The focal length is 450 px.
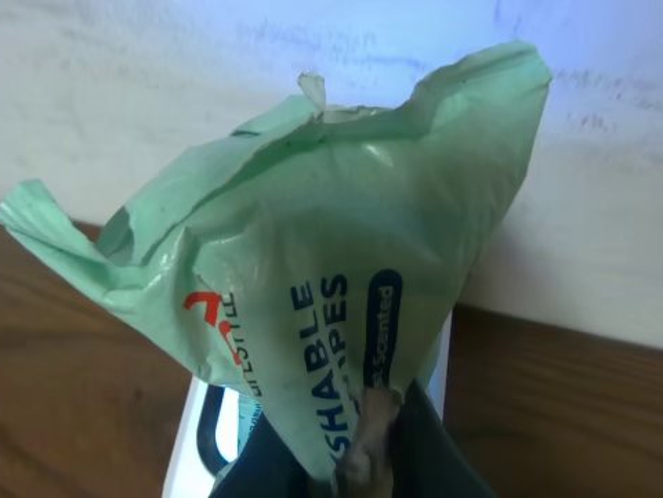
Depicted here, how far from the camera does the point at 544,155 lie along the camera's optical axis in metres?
0.181

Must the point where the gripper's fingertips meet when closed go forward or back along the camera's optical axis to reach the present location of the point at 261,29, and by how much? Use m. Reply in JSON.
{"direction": "forward", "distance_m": 0.076}

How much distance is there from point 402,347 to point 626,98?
0.472 feet

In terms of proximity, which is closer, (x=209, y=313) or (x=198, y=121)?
(x=209, y=313)

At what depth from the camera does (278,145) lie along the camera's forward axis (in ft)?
0.219

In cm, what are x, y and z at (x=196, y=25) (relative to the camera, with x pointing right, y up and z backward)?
(-5.3, 8.8, -17.5)

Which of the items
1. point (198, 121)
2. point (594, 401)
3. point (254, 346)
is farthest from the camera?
point (594, 401)

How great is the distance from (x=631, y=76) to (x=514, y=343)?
15.1 cm

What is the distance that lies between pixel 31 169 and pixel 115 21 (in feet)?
0.446

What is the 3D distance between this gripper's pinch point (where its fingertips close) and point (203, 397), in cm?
7.7

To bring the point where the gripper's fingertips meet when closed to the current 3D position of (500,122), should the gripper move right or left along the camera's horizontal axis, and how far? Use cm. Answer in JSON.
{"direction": "right", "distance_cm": 2.9}

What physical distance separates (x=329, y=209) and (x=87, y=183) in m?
0.250

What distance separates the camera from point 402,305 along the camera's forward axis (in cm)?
7.1

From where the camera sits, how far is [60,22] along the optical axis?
0.189 metres

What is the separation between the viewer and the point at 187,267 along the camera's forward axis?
0.065 meters

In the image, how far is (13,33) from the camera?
199 millimetres

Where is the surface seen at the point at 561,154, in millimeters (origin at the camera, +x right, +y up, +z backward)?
(93, 38, -180)

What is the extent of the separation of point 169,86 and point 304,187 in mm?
164

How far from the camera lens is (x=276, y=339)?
0.207 ft

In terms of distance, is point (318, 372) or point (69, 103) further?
point (69, 103)

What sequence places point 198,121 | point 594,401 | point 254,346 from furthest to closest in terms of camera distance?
point 594,401 > point 198,121 > point 254,346

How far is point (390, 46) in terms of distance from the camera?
0.537 feet

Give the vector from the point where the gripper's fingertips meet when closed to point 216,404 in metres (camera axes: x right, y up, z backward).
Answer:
(-0.040, -0.019, -0.060)

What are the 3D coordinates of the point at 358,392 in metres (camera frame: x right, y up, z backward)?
(0.004, -0.022, -0.069)

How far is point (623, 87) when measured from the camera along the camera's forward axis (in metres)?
0.155

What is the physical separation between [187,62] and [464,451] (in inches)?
8.57

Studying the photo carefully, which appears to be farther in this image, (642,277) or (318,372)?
(642,277)
